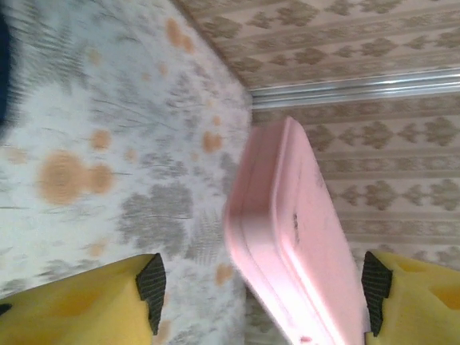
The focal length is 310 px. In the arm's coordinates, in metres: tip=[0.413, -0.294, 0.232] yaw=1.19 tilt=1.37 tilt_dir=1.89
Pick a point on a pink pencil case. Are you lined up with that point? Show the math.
Pink pencil case: at (288, 247)
Spot straight below the gripper: left of the picture
Error right in the picture ~ 0.024 m
Error up in the picture ~ 0.004 m
Picture right, in the arm's axes = (cos(yaw), sin(yaw)) = (cos(1.19), sin(1.19)) = (0.372, 0.928)
Picture up, in the arm's axes = (-sin(yaw), cos(yaw)) = (-0.928, 0.372)
Move = error right * picture right + error up * picture up = 0.024 * (0.372, 0.928) + 0.004 * (-0.928, 0.372) = (0.005, 0.024) m
Target = tip + move = (0.413, -0.294) + (0.005, 0.024) = (0.418, -0.270) m
Length of the move = sqrt(0.005**2 + 0.024**2) = 0.025 m
Lined up (within 0.02 m)? 0.025 >= 0.02, so no
